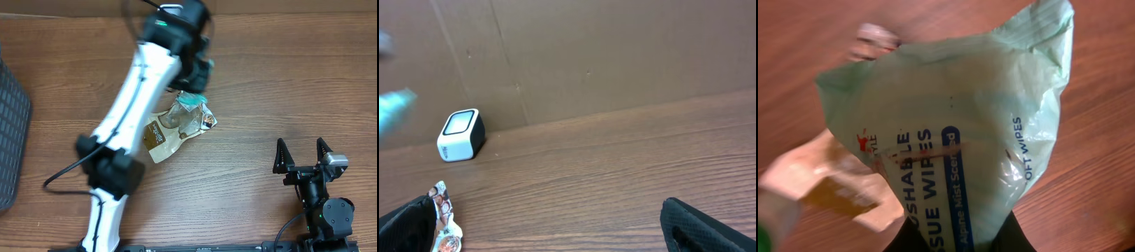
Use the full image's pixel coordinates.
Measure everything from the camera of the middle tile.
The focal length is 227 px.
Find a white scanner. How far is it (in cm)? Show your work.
Location: (460, 134)
Edges: (437, 139), (484, 131)
Span in the image = sqrt((484 - 437)^2 + (139 - 131)^2) = 48 px
Physical span: about 11.8 cm
Depth = focal length * physical span / span in the image = 227 * 11.8 / 48 = 55.8 cm
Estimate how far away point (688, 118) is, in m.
0.49
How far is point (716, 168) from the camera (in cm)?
34.4
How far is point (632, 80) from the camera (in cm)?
57.4
